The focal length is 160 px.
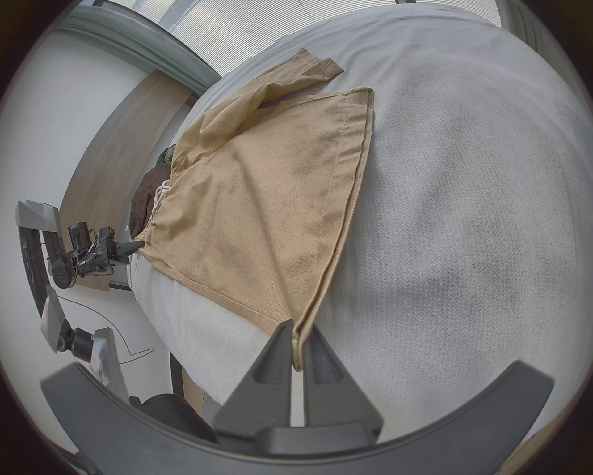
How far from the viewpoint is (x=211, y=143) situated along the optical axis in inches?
9.67

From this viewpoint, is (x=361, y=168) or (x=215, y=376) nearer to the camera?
(x=361, y=168)

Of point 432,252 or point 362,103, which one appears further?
point 362,103

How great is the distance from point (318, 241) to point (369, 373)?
0.090 metres

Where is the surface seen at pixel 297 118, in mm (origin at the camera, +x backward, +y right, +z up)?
(-154, 2, 133)

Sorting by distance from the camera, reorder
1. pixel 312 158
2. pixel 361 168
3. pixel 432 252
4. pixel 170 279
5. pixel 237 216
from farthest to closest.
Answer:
pixel 170 279, pixel 237 216, pixel 312 158, pixel 361 168, pixel 432 252

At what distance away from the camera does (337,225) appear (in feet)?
0.337

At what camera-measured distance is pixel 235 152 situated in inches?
7.60

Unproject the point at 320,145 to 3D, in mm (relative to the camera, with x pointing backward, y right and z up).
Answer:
(-127, 22, 80)

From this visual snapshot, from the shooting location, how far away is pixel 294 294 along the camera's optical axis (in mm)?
107

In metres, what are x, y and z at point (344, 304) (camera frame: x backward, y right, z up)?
(-0.093, 0.030, -0.041)

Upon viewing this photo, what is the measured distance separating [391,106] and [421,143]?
52 mm

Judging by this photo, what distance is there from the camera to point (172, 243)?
0.232 meters

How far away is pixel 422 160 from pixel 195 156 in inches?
14.59

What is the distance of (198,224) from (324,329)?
19.9cm

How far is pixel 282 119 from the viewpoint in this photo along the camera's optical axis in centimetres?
17.0

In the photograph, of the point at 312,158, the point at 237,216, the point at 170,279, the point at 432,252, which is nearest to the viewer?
the point at 432,252

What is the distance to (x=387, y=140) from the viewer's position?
0.102 metres

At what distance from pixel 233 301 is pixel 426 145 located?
0.667ft

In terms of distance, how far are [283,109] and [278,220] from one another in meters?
0.167

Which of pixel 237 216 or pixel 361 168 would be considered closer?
pixel 361 168

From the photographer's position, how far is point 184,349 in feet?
0.556

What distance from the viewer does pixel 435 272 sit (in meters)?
0.071
